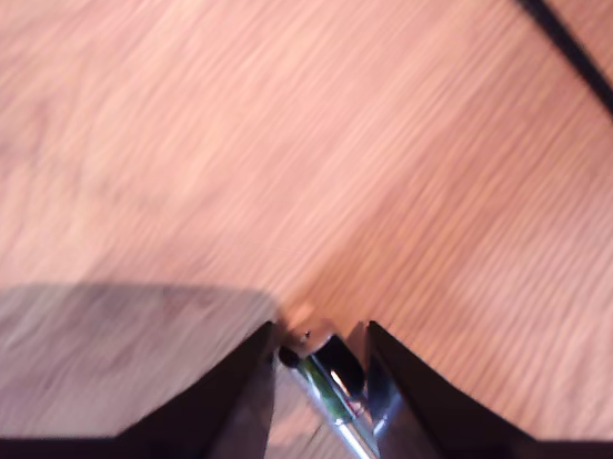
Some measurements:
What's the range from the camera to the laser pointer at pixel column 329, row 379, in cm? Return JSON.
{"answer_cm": 13.0}

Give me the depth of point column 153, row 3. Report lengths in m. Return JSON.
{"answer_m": 0.119}

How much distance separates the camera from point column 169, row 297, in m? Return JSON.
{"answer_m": 0.131}

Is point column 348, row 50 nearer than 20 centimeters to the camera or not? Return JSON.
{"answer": true}

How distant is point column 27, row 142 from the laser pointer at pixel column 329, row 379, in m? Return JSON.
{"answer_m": 0.092}

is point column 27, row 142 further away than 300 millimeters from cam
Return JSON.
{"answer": false}

